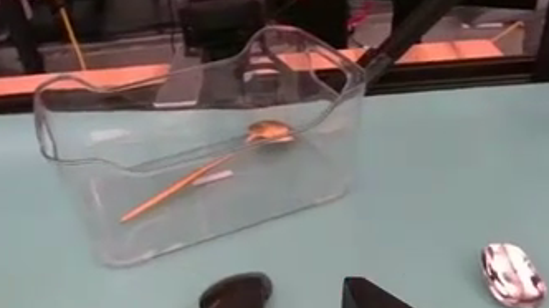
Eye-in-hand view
Q: An arrow drawn on the photo from the silver spoon at x=516, y=285 to the copper spoon handle at x=210, y=166 points which way horizontally, right or left?
A: Left.
Q: Suppose the gripper grabbed at its current spot and missed the copper spoon handle at x=210, y=166; from the camera's view, was the miss to the right or left of the copper spoon handle at x=210, y=166?
A: Right.
Q: If the wrist turned the camera toward the silver spoon at x=516, y=285, would it be turning right or left?
A: Right.
